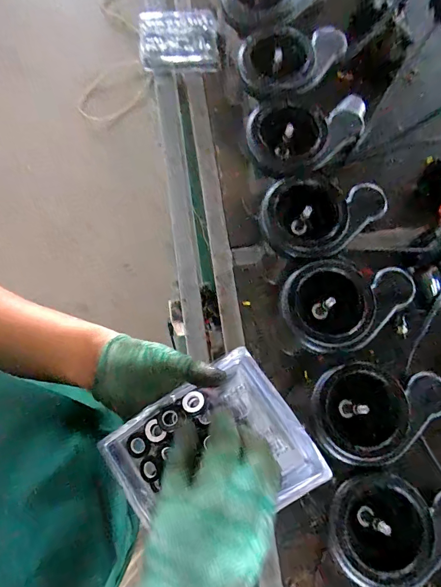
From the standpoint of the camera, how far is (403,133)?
67.9 cm

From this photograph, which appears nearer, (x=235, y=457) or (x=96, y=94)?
(x=235, y=457)

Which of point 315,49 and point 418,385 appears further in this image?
point 315,49

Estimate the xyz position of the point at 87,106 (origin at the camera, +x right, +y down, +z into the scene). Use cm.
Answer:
(-67.9, -94.7, 184.0)

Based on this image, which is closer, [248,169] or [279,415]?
[279,415]

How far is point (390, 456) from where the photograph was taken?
1.291 ft

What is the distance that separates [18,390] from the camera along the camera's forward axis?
0.280 meters

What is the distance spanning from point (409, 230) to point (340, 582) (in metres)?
0.598

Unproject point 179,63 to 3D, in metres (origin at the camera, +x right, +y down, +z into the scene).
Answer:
(-0.086, -0.477, 0.766)

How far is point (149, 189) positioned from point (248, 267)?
34.03 inches

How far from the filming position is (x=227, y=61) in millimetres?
745

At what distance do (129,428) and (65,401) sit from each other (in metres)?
0.068

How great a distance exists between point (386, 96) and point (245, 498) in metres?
0.842

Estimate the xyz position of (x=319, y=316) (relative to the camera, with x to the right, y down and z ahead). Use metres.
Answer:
(0.136, 0.033, 0.485)

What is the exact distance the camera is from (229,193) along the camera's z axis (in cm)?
68.0

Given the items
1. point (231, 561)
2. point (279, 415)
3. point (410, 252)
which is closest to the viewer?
point (231, 561)

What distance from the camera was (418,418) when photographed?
409mm

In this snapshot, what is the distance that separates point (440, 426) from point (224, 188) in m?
0.577

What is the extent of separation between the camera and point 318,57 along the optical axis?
0.549 metres

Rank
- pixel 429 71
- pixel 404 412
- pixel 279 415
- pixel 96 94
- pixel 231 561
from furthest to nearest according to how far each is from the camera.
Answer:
pixel 96 94 → pixel 429 71 → pixel 404 412 → pixel 279 415 → pixel 231 561

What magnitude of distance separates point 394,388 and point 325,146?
13.44 inches

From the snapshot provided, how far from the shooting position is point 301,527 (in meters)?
0.523

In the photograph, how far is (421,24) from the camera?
68.8cm
